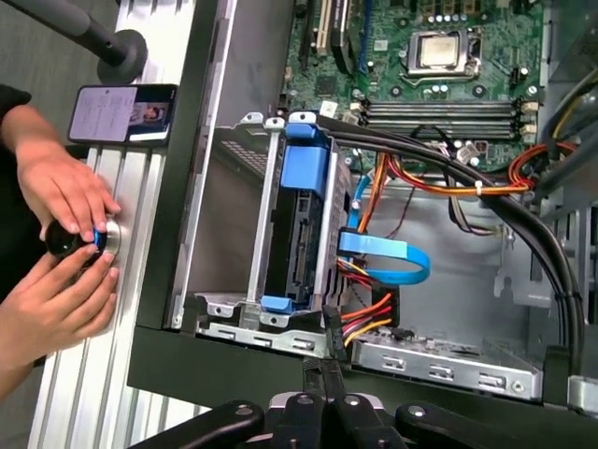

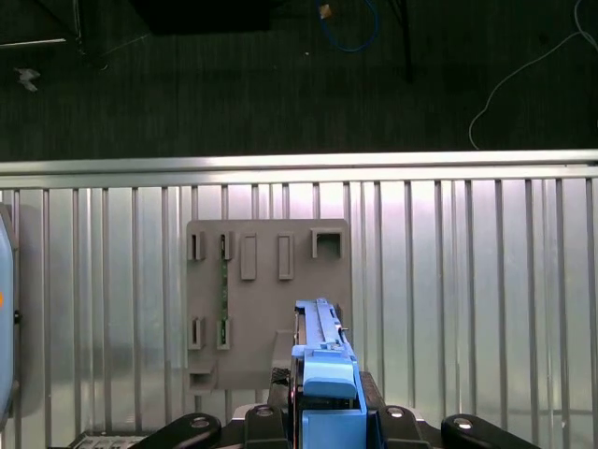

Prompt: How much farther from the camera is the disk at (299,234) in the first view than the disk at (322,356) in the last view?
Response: 8.9 centimeters

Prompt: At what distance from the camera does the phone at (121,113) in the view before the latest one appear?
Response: roughly 46.8 centimeters

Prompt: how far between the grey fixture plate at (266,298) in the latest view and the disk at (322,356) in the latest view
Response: roughly 33.9 centimeters

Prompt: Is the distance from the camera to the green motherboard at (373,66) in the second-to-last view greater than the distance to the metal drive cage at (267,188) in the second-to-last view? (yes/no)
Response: yes

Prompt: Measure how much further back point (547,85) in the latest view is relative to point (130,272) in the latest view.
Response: roughly 81.2 centimeters

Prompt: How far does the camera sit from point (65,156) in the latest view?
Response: roughly 129.8 centimeters

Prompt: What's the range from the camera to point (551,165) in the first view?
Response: roughly 31.2 centimeters

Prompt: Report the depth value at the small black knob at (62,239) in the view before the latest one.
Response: roughly 41.2 centimeters

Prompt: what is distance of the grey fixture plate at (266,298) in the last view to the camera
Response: roughly 47.0 centimeters

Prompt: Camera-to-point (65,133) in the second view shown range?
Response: roughly 130.0 centimeters

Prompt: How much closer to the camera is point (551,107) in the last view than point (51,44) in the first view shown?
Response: 39.9 centimeters

